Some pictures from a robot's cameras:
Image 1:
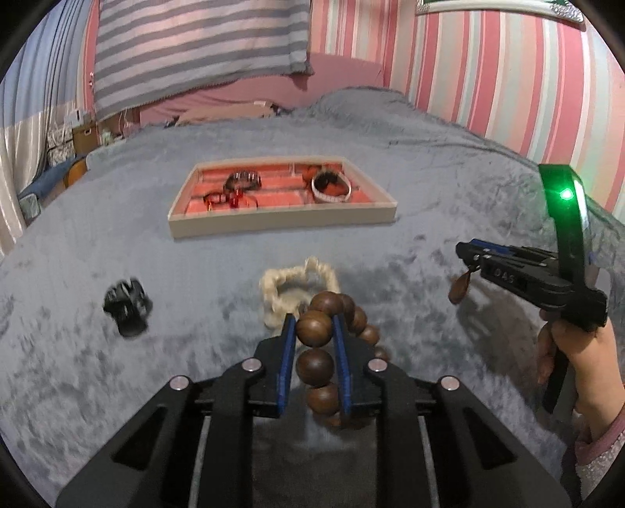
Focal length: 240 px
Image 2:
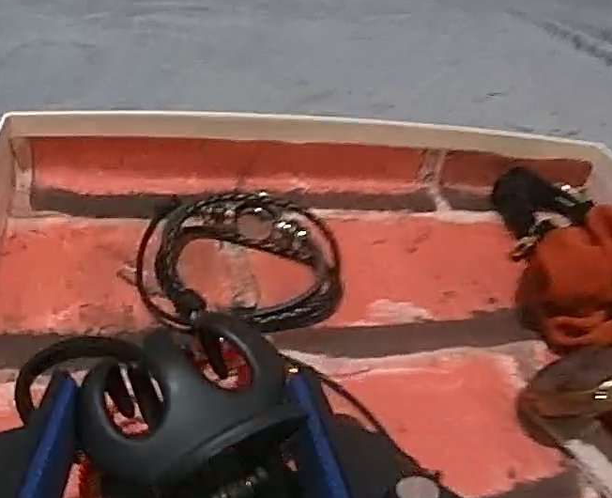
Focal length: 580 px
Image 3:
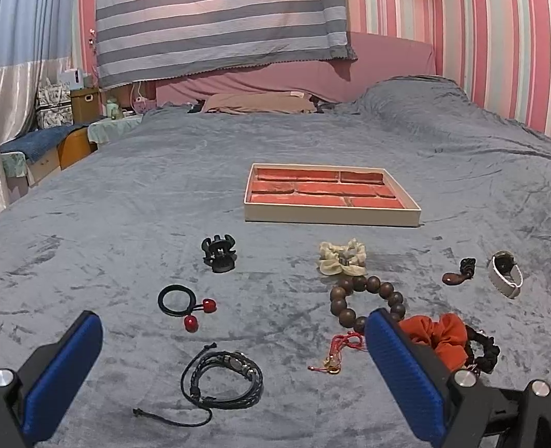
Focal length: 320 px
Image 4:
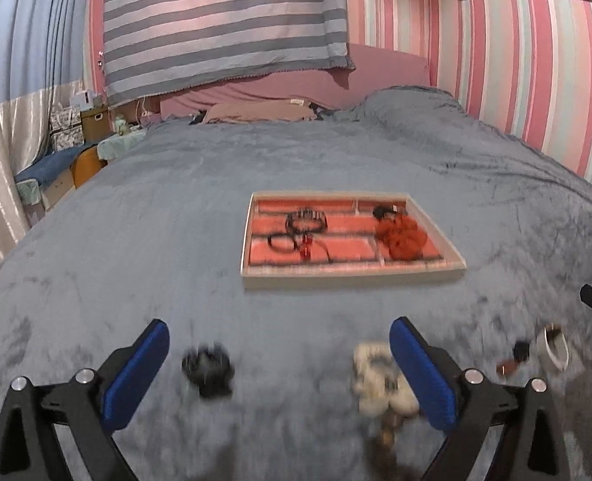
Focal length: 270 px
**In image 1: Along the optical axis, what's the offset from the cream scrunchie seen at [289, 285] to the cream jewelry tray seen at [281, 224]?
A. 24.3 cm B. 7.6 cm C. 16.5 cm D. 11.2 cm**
B

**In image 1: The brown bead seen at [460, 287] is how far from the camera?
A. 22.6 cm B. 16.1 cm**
A

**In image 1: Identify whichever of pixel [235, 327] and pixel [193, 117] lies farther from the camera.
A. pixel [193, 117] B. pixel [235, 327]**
A

